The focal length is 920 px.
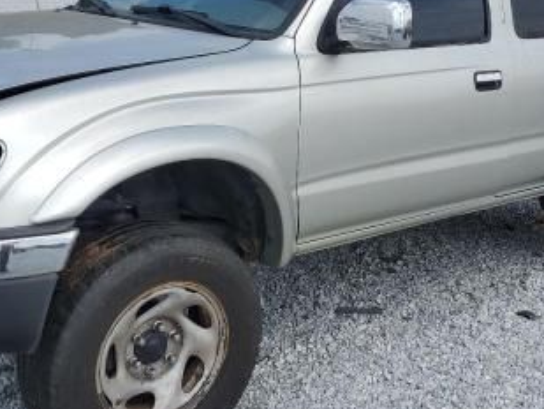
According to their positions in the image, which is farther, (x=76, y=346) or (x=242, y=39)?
(x=242, y=39)

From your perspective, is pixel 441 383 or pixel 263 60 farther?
pixel 441 383

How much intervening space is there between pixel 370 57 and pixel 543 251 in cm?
251

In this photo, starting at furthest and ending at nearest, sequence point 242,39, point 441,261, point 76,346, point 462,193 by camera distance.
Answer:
1. point 441,261
2. point 462,193
3. point 242,39
4. point 76,346

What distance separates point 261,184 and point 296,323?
1290 millimetres

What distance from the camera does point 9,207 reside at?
2741 mm

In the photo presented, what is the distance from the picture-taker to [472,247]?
5.62m

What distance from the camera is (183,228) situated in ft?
10.6

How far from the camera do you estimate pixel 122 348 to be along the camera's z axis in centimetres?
313

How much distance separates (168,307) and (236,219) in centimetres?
57

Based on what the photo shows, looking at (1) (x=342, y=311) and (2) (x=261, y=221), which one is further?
(1) (x=342, y=311)

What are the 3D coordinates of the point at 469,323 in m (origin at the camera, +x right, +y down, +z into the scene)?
(0.97, 0.58, 4.57)

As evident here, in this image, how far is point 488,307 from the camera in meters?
4.78

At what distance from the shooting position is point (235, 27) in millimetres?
3615

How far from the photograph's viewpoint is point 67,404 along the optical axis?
2.98m

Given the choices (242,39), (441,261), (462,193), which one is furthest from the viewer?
(441,261)

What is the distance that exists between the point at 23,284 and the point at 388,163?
163 cm

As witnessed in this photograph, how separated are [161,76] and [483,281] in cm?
267

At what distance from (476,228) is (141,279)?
343cm

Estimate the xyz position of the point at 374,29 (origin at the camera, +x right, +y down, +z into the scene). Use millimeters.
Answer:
(366, -628, 3275)

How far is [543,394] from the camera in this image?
3909 mm

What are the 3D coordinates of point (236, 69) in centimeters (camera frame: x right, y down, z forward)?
(-13, -48, 327)

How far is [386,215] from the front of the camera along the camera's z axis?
3883 millimetres
